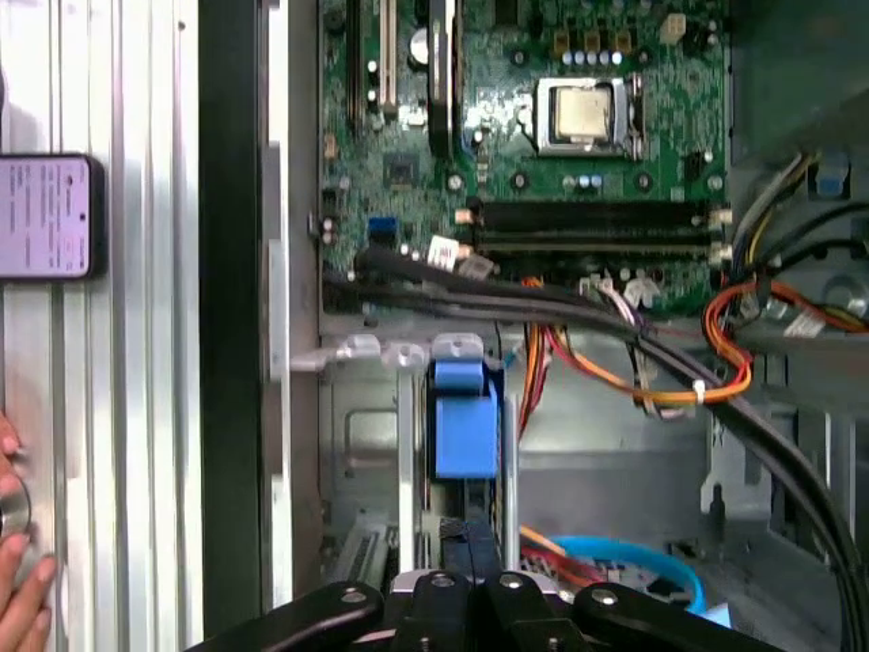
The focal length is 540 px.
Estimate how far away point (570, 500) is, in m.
0.339
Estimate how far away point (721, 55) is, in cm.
32.2
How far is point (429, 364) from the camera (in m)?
0.187
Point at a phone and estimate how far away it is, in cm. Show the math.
Pixel: (46, 218)
Opposite edges: (54, 154), (54, 280)
Size in pixels = 280 - 154 = 126 px
Real size ≈ 7.8 cm
Depth = focal length * real size / size in pixels = 540 * 7.8 / 126 = 33.4 cm
